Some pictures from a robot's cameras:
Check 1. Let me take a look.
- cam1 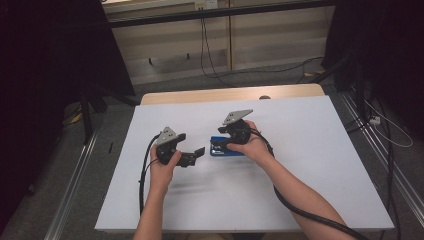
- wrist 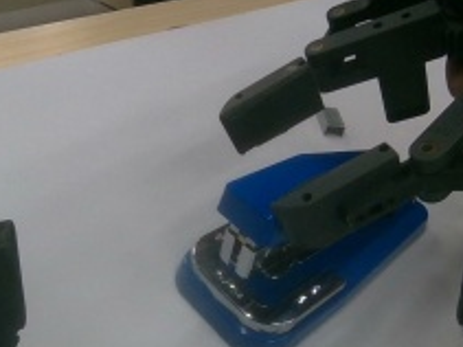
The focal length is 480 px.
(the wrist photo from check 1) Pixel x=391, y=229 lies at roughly 9.3 inches from the camera.
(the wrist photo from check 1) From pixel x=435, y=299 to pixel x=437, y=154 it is 4.3 inches.
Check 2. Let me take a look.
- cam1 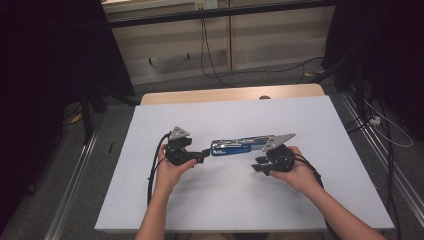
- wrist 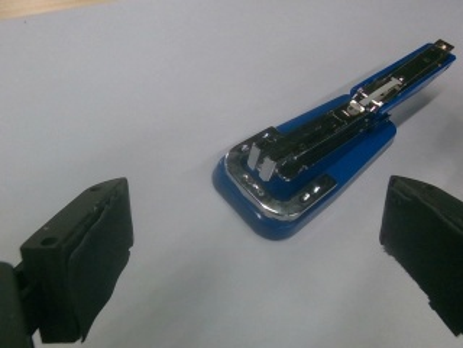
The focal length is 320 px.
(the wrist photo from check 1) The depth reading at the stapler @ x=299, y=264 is 7.7 inches.
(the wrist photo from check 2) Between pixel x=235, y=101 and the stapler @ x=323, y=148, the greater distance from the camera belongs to pixel x=235, y=101.
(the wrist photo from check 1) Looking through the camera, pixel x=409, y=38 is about 7.3 inches away.
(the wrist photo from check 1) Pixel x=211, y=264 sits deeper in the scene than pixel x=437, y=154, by 2.0 inches.
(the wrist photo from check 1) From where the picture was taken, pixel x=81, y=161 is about 10.1 inches away.
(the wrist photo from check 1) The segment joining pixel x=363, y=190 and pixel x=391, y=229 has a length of 4.0 inches.
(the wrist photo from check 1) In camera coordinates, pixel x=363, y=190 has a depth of 5.7 inches.
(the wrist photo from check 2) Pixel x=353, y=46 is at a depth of 12.0 inches.
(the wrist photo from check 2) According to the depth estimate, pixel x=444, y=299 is 2.9 inches from the camera.
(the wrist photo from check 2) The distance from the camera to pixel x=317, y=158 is 6.7 inches.
